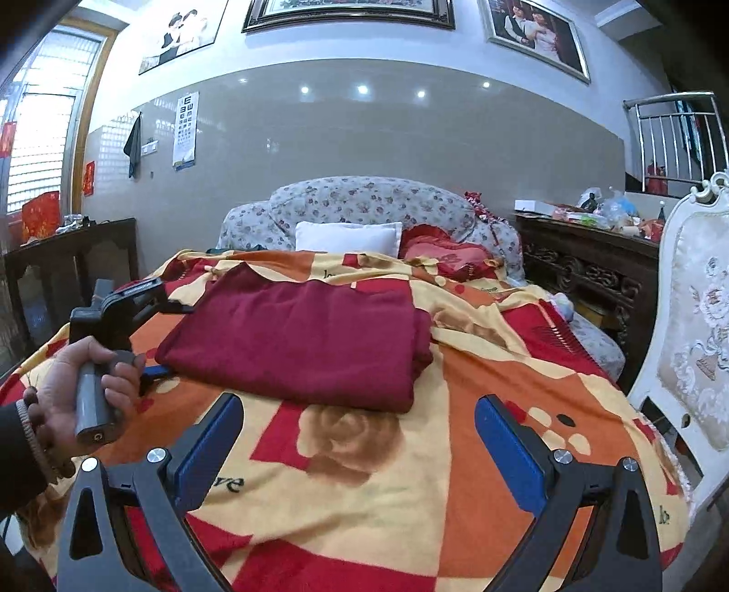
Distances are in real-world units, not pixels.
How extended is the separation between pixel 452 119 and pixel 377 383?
1481 millimetres

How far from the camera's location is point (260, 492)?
182 mm

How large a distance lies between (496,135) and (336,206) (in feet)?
3.312

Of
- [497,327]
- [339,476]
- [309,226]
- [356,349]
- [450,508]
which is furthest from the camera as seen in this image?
[309,226]

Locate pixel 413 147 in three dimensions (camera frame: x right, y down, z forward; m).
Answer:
(0.275, -0.849, 1.229)

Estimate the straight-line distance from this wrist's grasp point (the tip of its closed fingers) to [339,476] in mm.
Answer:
129

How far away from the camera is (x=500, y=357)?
0.375 metres

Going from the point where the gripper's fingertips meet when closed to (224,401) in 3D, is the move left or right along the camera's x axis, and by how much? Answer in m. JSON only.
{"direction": "left", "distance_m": 0.052}

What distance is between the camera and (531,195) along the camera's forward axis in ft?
4.164

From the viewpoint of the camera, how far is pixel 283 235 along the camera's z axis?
3.555ft

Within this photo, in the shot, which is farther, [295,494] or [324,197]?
[324,197]

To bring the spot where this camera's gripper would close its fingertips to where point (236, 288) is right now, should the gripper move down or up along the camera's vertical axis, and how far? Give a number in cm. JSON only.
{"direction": "up", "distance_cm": 8.2}

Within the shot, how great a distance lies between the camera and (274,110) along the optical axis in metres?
1.174

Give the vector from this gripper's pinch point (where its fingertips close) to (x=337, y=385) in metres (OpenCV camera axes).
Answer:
(-0.024, 0.041, 0.166)

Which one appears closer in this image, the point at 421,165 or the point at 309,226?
the point at 309,226

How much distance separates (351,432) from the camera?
25.6cm

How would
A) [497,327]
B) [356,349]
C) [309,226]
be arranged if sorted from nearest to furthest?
[356,349]
[497,327]
[309,226]

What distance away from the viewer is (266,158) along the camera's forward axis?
4.161 feet

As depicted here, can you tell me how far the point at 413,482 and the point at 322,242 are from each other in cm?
91.1

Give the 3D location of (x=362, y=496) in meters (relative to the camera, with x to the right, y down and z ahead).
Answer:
(0.002, 0.146, 0.190)

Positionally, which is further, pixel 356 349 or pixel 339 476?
pixel 356 349

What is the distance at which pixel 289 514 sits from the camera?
0.166 metres

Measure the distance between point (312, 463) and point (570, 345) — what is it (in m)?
0.567

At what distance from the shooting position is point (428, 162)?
1252 mm

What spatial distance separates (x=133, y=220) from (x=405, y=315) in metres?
1.978

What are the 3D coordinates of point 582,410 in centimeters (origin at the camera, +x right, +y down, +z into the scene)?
(29.4, 12.7, 26.7)

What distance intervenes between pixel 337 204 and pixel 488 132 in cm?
96.6
